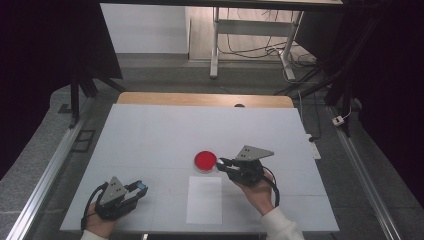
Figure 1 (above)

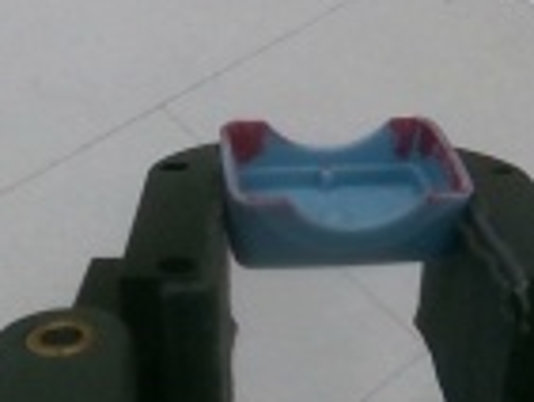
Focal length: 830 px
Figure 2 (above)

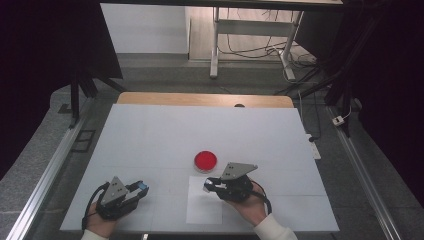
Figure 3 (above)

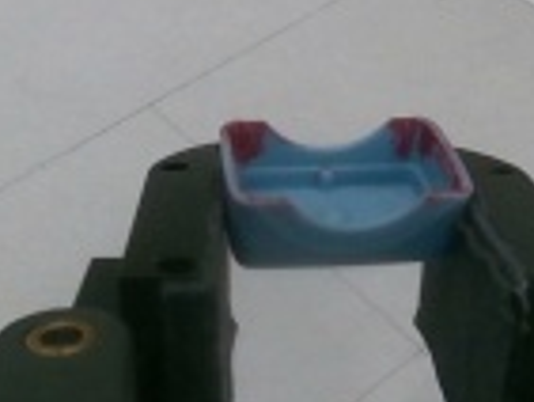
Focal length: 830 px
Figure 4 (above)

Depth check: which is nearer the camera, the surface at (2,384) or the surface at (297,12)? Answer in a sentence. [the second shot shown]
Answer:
Between the surface at (297,12) and the surface at (2,384), the nearer to the camera turns out to be the surface at (2,384).
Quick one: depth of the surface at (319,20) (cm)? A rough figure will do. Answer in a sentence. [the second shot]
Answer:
The distance from the camera to the surface at (319,20) is 23 cm.
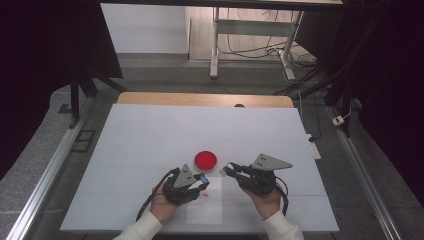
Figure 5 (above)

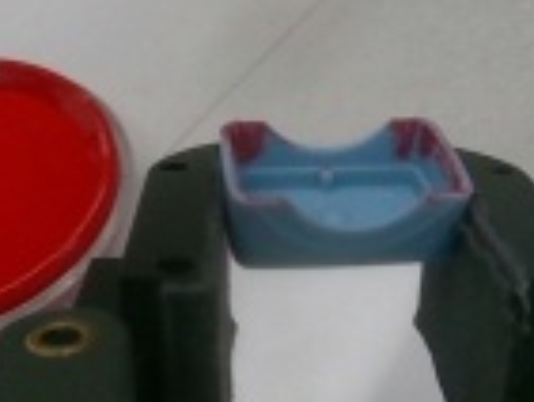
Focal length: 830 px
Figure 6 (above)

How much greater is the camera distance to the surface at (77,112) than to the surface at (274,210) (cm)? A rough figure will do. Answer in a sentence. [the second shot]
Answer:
From the camera, the surface at (77,112) is more distant than the surface at (274,210) by 11 cm.
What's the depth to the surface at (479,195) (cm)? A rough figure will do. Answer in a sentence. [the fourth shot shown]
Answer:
The surface at (479,195) appears at a camera distance of 10 cm.
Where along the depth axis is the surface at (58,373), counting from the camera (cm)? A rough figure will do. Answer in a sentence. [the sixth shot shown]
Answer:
The distance between the camera and the surface at (58,373) comes out to 7 cm.
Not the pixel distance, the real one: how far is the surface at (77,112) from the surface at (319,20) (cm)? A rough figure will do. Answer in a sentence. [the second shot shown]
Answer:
The estimated distance from the surface at (319,20) to the surface at (77,112) is 7 cm.
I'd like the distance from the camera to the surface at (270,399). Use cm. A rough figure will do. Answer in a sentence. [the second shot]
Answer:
The estimated depth of the surface at (270,399) from the camera is 15 cm.
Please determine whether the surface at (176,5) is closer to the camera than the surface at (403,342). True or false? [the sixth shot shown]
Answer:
False.
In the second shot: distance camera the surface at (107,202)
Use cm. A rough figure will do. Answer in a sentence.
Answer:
By my estimate, the surface at (107,202) is 19 cm from the camera.
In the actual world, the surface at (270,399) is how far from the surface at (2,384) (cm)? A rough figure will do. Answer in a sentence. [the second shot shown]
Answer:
Measured point to point, the surface at (270,399) and the surface at (2,384) are 9 cm apart.
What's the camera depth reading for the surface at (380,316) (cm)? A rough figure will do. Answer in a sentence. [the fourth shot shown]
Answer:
The surface at (380,316) is at a depth of 16 cm.
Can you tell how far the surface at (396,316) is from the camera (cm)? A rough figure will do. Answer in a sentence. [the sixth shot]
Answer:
Relative to the camera, the surface at (396,316) sits at a depth of 17 cm.
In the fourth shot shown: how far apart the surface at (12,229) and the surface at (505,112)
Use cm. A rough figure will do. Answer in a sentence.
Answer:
distance from the surface at (12,229) to the surface at (505,112) is roughly 12 cm
